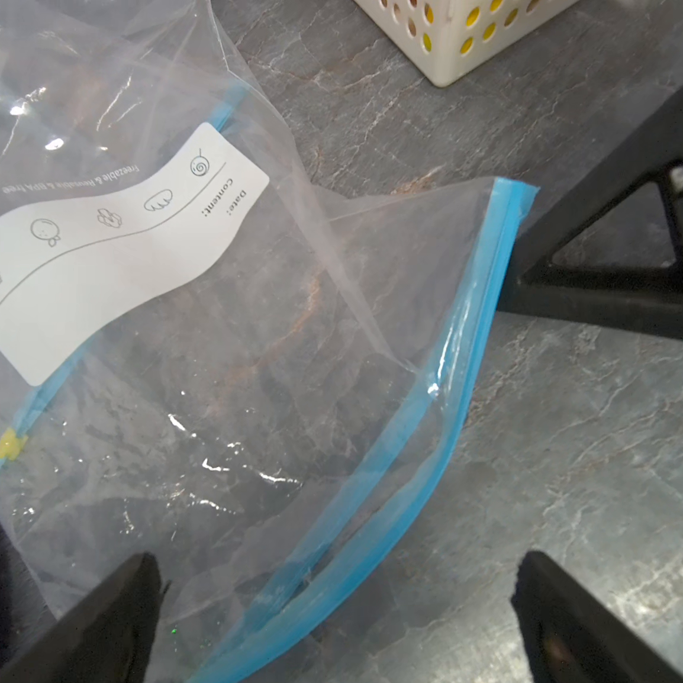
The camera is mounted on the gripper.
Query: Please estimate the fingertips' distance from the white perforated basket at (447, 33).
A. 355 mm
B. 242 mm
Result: B
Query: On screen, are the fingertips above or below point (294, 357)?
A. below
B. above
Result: A
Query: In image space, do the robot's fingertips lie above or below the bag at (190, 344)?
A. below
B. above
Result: A
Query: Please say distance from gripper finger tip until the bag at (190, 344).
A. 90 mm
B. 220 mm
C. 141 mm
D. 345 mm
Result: C
